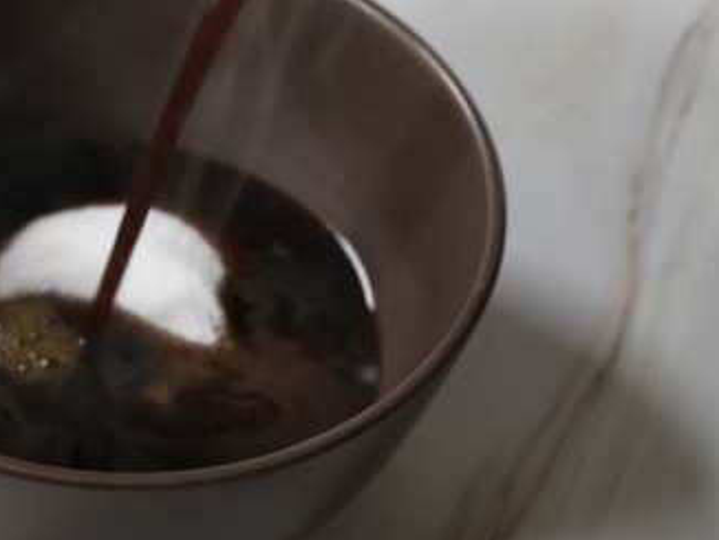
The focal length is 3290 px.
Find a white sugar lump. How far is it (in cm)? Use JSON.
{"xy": [148, 281], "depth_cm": 61.7}
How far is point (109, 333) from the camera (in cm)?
60.4
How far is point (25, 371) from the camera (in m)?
0.588
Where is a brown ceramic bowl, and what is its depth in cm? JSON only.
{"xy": [106, 80], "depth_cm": 63.6}
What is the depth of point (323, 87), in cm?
62.4
